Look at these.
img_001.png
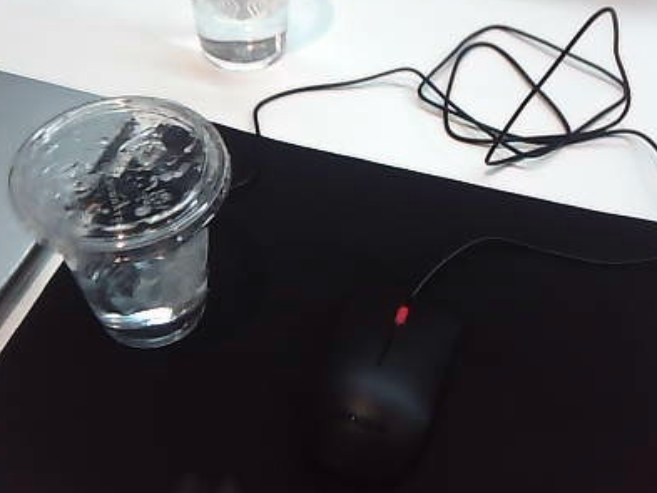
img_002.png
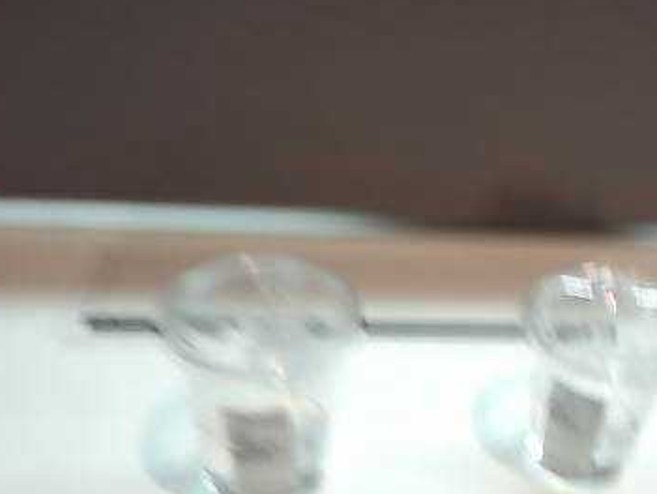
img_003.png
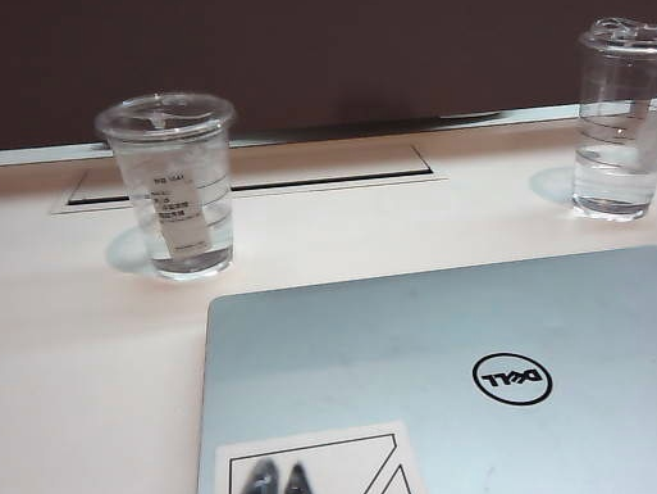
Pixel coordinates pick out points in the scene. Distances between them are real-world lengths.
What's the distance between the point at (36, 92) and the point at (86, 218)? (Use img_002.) About 11.2cm, straight-line.
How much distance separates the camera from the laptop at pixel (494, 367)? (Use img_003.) Looks like 31.8cm.
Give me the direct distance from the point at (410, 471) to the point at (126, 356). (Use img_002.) They're about 21.2cm apart.
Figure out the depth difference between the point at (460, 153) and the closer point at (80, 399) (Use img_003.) About 32.6cm.
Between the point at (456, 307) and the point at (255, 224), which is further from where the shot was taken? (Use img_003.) The point at (255, 224) is further away.
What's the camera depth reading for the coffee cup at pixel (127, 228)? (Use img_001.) I'd estimate 31.3cm.
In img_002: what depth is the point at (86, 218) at Maybe 72.6cm.
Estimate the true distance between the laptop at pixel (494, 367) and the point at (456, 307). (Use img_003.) Roughly 5.9cm in a straight line.
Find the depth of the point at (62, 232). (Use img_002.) About 72.1cm from the camera.
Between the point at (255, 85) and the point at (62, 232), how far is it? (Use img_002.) It comes to 20.7cm.
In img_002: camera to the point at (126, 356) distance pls That's 58.7cm.
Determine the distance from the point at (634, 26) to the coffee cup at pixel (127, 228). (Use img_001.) Best guess: 45.2cm.
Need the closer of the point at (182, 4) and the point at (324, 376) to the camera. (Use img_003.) The point at (324, 376).
